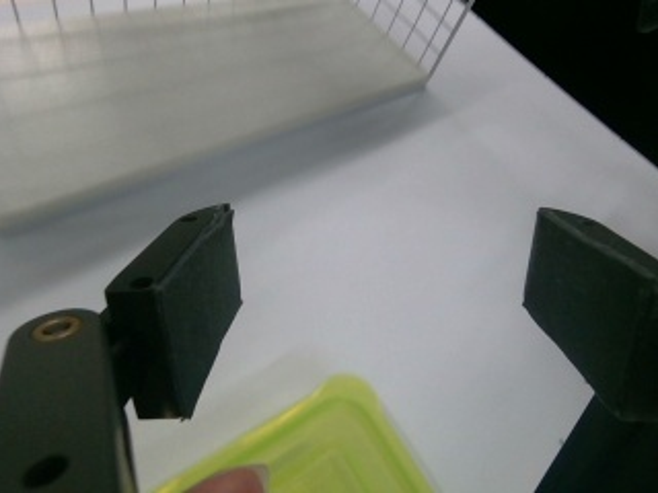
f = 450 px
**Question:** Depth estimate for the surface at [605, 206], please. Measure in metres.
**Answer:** 0.448 m

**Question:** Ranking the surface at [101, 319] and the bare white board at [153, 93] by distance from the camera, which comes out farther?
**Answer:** the bare white board at [153, 93]

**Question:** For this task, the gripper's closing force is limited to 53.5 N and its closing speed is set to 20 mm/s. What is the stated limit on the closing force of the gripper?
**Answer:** The closing force of the gripper is limited to 53.5 N.

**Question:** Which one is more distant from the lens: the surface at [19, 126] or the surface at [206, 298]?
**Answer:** the surface at [19, 126]

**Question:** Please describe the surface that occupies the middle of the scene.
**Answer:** It is a smooth, plain white surface that resembles a tabletop.

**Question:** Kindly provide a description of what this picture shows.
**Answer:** Two dark gripper jaws are spread apart above a white surface, with a translucent yellow-green plastic object and a fingertip at the bottom, and a pale flat slab with thin wire bars along its edges at the top left.

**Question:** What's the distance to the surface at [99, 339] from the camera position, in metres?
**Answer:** 0.069 m

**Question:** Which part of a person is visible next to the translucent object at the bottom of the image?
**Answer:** A fingertip is visible next to the translucent object, at its lower edge.

